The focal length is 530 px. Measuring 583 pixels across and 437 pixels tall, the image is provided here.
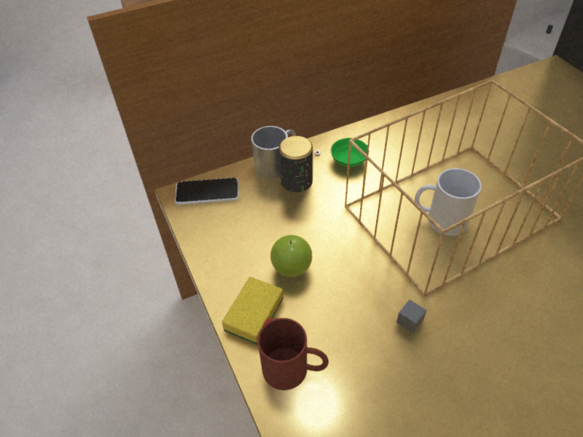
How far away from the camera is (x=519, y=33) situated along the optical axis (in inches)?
74.18

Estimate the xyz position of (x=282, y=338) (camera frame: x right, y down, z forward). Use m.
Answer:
(-0.016, 0.207, 0.916)

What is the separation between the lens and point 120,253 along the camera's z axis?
207.2cm

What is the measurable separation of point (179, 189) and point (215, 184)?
81mm

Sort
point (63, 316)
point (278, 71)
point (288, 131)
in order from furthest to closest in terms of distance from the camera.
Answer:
point (63, 316)
point (278, 71)
point (288, 131)

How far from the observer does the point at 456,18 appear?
1.564 m

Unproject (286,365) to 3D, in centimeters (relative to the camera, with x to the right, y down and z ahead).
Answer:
(-0.7, 23.1, 82.8)

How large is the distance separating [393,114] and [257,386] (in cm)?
79.8

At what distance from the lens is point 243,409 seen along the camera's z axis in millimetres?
1653

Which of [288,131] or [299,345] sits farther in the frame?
[288,131]

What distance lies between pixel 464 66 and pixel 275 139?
829 mm

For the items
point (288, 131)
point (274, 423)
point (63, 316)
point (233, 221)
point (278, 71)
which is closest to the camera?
point (274, 423)

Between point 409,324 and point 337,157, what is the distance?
18.54 inches

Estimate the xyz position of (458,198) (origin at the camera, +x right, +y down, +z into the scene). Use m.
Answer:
(0.323, -0.039, 1.023)

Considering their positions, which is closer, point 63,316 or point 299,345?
point 299,345

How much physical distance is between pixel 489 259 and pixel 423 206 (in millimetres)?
170

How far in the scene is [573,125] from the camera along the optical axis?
132.7 cm

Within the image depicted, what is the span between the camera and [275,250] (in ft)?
3.320

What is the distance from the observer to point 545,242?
1087 mm

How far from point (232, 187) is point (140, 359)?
0.870 m

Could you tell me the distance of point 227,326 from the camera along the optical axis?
95.2 cm

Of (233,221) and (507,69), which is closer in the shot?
(233,221)

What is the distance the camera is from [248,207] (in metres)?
1.173
